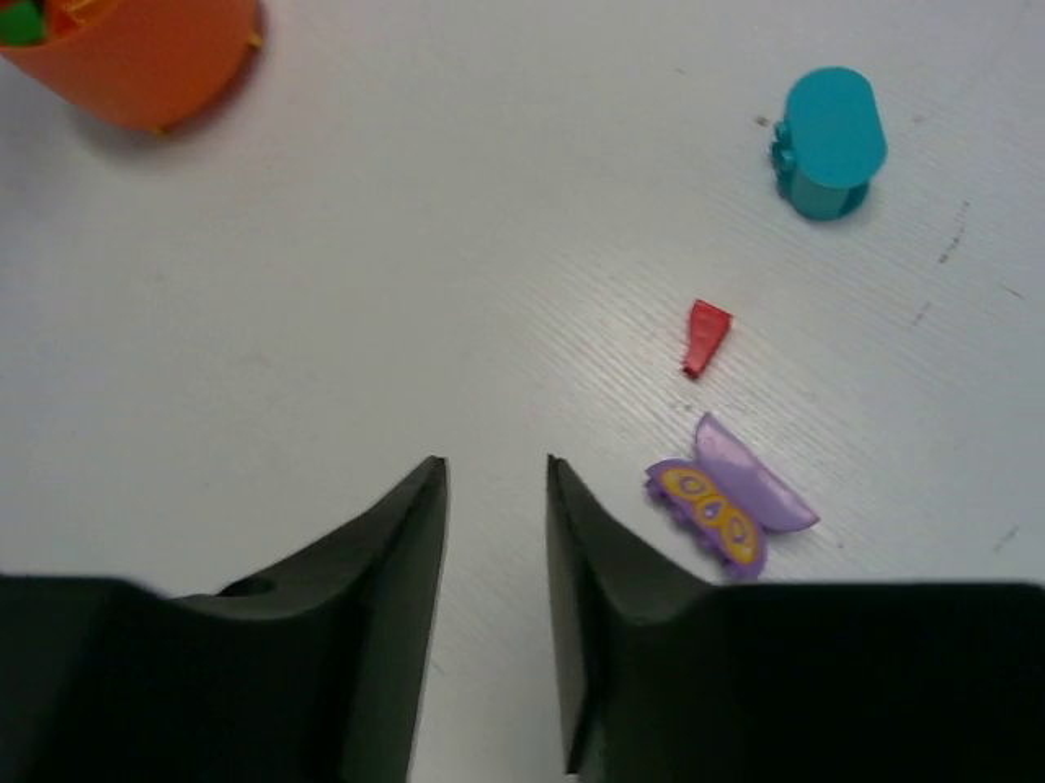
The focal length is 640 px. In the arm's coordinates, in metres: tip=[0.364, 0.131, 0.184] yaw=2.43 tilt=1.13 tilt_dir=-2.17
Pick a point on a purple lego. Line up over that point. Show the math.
Purple lego: pixel (724, 496)
Where the gripper would land: (590, 515)
Offset right in the image: about 0.061 m
Offset up in the image: about 0.006 m
Image right, in the arm's axes = (cos(yaw), sin(yaw)) = (cos(2.43), sin(2.43)) = (-0.757, 0.653)
Image up, in the arm's axes = (-sin(yaw), cos(yaw)) = (-0.653, -0.757)
Move = offset right * image right + offset up * image up = 0.061 * (-0.757, 0.653) + 0.006 * (-0.653, -0.757) = (-0.050, 0.035) m
Goal = tip + move = (0.364, 0.131) + (-0.050, 0.035) = (0.314, 0.166) m
Length of the move = sqrt((-0.050)^2 + 0.035^2) = 0.061 m
Lined up already (within 0.02 m)? 0.061 >= 0.02, so no
